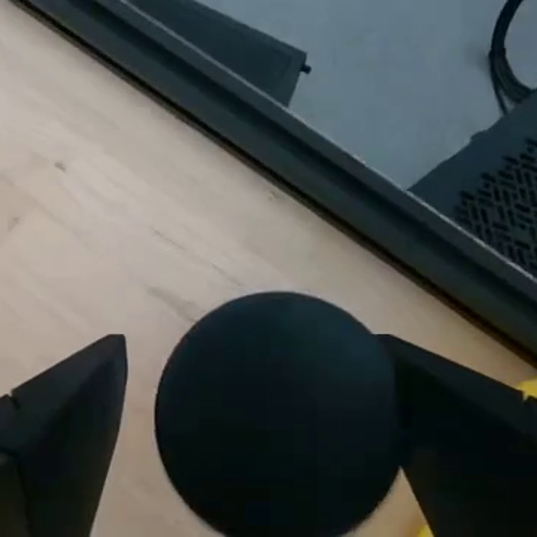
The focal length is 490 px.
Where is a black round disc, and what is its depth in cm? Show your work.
Pixel: (276, 407)
Opposite edges: (155, 414), (396, 414)
Apparent span = 396 - 155 = 241 px
Actual span ≈ 4.1 cm
Distance = focal length · actual span / apparent span = 490 · 4.1 / 241 = 8.3 cm
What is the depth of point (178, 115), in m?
0.20
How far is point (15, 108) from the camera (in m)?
0.20
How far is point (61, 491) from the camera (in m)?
0.07
